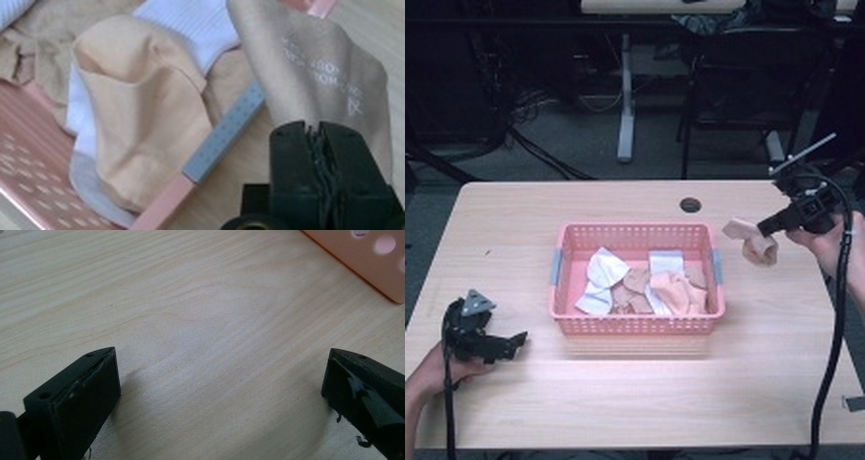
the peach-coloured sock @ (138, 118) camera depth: 280 millimeters.
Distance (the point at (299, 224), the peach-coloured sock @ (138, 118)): 210 millimeters.
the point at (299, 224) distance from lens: 78 millimeters.
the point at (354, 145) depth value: 92 millimeters.
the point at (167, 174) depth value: 292 millimeters.
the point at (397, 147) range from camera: 288 millimeters.
